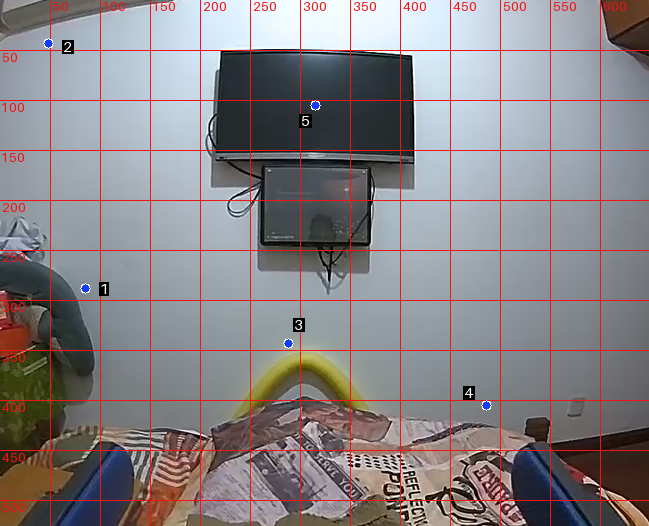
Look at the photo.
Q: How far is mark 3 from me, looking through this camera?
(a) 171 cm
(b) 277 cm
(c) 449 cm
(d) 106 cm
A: (a)
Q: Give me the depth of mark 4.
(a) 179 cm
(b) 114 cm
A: (a)
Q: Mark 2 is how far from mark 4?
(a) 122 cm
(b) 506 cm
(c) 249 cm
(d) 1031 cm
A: (c)
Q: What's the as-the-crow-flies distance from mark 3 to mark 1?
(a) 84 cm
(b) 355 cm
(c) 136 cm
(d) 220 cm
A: (a)
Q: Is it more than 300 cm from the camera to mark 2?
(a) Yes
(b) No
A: (b)
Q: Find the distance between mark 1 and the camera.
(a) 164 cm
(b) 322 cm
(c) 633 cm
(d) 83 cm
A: (a)
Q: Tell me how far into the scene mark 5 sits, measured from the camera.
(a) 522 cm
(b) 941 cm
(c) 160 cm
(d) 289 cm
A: (c)
